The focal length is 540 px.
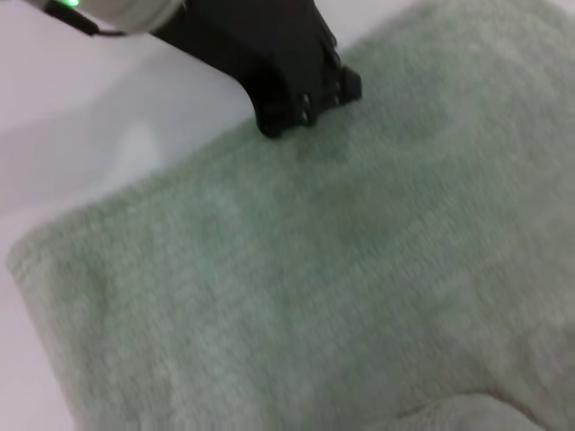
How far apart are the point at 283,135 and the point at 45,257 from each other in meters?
0.149

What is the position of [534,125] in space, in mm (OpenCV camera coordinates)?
(139, -53, 318)

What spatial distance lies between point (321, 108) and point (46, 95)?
179 millimetres

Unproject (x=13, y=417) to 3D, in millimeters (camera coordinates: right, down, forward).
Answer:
(-142, 103, 279)

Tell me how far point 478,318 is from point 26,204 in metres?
0.259

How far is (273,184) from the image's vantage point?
0.314m

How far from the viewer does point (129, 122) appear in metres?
0.337

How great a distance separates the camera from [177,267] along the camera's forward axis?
0.299 m

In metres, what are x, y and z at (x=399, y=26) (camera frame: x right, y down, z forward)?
(0.067, -0.121, 0.349)

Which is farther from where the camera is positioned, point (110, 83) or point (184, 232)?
point (110, 83)

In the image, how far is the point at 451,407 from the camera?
0.863ft

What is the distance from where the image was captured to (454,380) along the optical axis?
270 millimetres

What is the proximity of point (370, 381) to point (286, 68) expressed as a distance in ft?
0.521

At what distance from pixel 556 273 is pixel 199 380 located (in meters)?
0.192

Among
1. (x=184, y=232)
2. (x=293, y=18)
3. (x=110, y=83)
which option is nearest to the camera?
(x=293, y=18)

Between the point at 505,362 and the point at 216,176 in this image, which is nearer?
the point at 505,362

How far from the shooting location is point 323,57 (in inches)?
11.54

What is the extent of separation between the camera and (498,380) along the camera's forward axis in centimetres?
26.9

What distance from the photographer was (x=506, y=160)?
31.1 cm

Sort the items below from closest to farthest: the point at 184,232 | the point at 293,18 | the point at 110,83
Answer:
the point at 293,18, the point at 184,232, the point at 110,83

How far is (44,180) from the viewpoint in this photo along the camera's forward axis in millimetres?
324

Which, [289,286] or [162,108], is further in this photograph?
[162,108]
